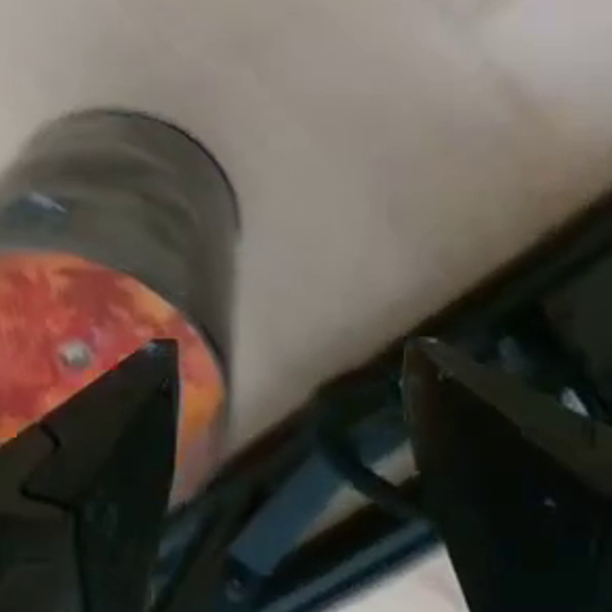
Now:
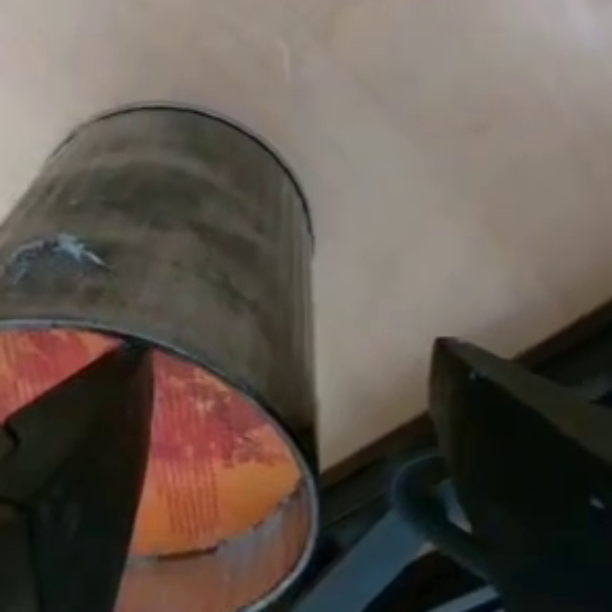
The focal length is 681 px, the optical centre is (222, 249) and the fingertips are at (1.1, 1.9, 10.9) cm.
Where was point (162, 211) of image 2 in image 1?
[117, 181]
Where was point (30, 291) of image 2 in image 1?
[13, 229]
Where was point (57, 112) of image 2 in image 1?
[30, 118]
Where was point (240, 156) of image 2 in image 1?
[179, 149]
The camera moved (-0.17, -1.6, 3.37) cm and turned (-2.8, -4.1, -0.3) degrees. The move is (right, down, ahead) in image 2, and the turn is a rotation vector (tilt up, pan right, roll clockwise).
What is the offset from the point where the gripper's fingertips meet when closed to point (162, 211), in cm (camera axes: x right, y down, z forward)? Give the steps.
Match in image 1: (117, 181)
Lens distortion: small
With the camera's turn undone = (117, 181) rotated by (2.8, 4.1, 0.3) degrees = (166, 147)
Parallax in y = 147 - 211 = -64 px
Pixels from centre = 147 - 249 = -102 px
Depth = (focal length · move down - pixels from centre · move ahead) / parallax = (681 · (-1.6) - (-102) · 3.37) / (-64) = (-1089.6 - (-343.74)) / (-64) = -745.86 / (-64) = 11.7 cm
Right of the camera = (x - centre x) · depth / focal length = (162 - 222) · 11.7 / 681 = -1.0 cm
Down from the camera = (y - centre y) · depth / focal length = (211 - 249) · 11.7 / 681 = -0.7 cm
From the fingertips = (right, down, depth) - fingertips = (-1.0, -0.7, 11.7) - (1.1, 1.9, 10.9) = (-2.1, -2.6, 0.8) cm
Between the fingers? no
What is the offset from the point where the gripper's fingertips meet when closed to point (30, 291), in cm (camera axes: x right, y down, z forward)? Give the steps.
Match in image 1: (13, 229)
Lens distortion: small
With the camera's turn undone = (13, 229) rotated by (2.8, 4.1, 0.3) degrees = (65, 195)
Parallax in y = 195 - 291 = -96 px
Pixels from centre = 195 - 249 = -54 px
Depth = (focal length · move down - pixels from centre · move ahead) / parallax = (681 · (-1.6) - (-54) · 3.37) / (-96) = (-1089.6 - (-181.98)) / (-96) = -907.62 / (-96) = 9.5 cm
Right of the camera = (x - centre x) · depth / focal length = (30 - 222) · 9.5 / 681 = -2.7 cm
Down from the camera = (y - centre y) · depth / focal length = (291 - 249) · 9.5 / 681 = 0.6 cm
From the fingertips = (right, down, depth) - fingertips = (-2.7, 0.6, 9.5) - (1.1, 1.9, 10.9) = (-3.8, -1.3, -1.4) cm
Between the fingers? maybe
